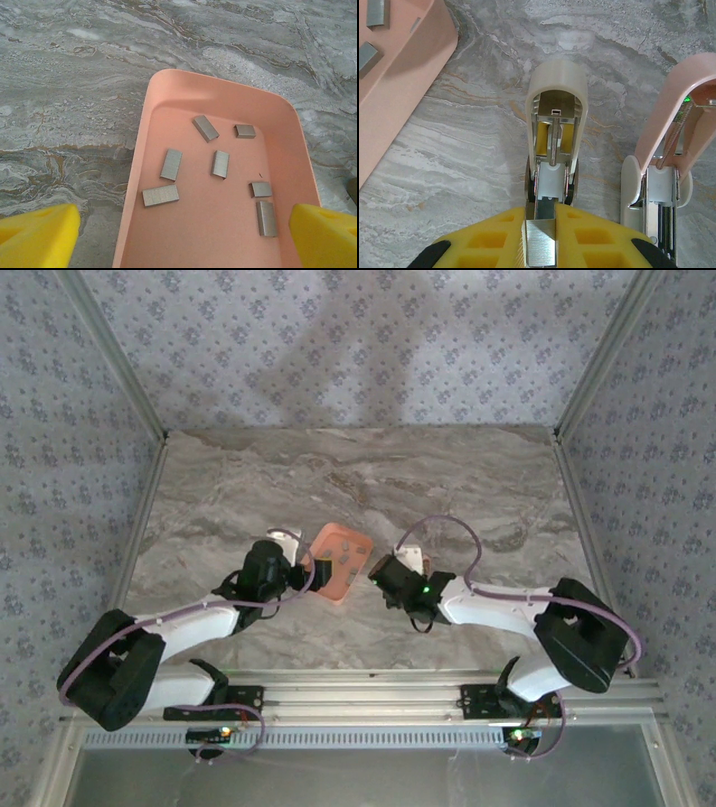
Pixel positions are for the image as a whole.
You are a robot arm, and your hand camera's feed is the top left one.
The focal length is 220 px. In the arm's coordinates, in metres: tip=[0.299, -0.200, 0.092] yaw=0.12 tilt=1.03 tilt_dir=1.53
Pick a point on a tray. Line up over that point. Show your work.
Tray: at (223, 92)
Where the gripper would land: (158, 239)
Error right in the image ≈ 0.047 m
Error up in the image ≈ 0.116 m
Image right, in the arm's axes = (cos(yaw), sin(yaw)) = (cos(0.12), sin(0.12)) = (0.993, 0.120)
Image up, in the arm's axes = (-sin(yaw), cos(yaw)) = (-0.120, 0.993)
Move = error right * image right + error up * image up = 0.047 * (0.993, 0.120) + 0.116 * (-0.120, 0.993) = (0.033, 0.121) m
Target = tip + move = (0.299, -0.200) + (0.033, 0.121) = (0.332, -0.079) m
Distance to move = sqrt(0.033^2 + 0.121^2) = 0.125 m
Lined up before the move (within 0.02 m)? 0.125 >= 0.02, so no
